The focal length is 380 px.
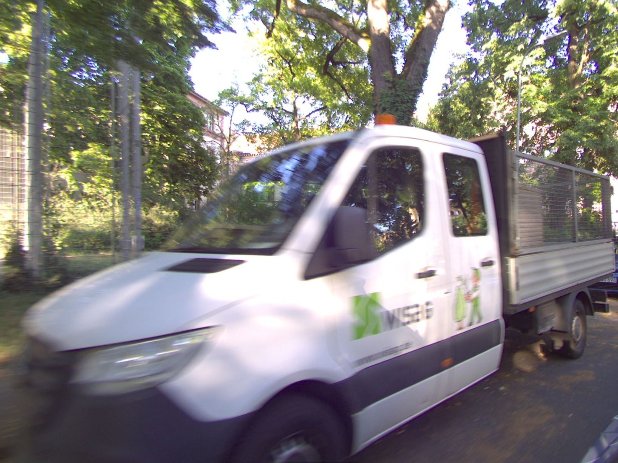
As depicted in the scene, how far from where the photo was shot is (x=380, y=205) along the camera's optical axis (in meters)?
2.30

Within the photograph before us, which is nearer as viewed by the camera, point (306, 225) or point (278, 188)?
point (306, 225)

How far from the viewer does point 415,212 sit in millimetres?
2715

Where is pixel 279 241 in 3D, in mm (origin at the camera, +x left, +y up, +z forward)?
(152, -50, 1980)

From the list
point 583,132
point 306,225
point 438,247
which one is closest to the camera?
point 306,225

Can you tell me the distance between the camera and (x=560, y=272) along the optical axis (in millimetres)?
4031

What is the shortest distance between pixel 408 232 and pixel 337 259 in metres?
0.93

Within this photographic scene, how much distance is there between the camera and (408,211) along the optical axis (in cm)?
266

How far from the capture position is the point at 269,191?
2.86 metres

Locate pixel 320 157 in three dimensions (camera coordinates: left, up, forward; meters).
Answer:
(-0.08, 0.49, 2.62)

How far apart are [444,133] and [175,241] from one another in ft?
7.30

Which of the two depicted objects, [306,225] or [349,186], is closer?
[306,225]

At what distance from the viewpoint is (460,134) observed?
3184 mm

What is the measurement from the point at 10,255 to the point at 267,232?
6318 mm

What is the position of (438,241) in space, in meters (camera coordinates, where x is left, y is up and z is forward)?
(-0.91, -0.07, 2.68)

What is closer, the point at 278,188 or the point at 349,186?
the point at 349,186

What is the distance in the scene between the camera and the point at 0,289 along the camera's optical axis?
626 centimetres

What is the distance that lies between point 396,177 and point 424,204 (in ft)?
0.90

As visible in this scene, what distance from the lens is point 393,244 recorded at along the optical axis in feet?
7.87

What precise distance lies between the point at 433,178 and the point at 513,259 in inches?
47.6

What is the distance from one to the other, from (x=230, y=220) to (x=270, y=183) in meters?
0.34

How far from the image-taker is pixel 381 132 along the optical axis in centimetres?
248

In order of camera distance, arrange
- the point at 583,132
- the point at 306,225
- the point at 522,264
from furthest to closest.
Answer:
the point at 583,132
the point at 522,264
the point at 306,225
